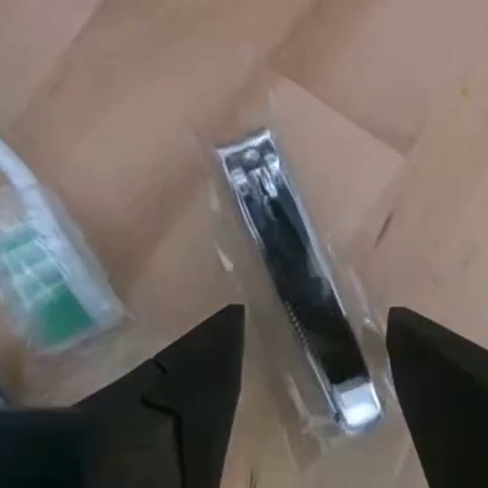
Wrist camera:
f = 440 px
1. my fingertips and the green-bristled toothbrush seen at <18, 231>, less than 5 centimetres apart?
no
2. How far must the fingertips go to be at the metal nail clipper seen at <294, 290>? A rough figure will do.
1 centimetre
